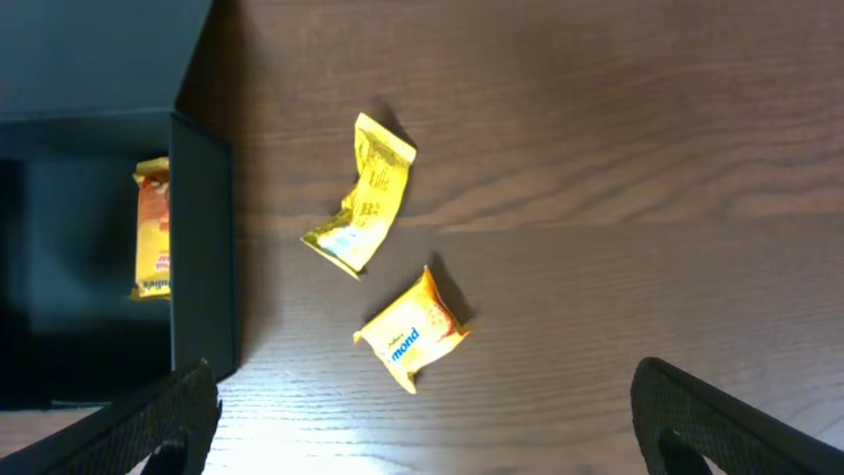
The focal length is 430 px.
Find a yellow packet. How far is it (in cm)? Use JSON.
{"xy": [347, 239], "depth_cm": 30.2}
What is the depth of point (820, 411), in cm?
31.9
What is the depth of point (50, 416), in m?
0.34
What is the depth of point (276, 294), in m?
0.34
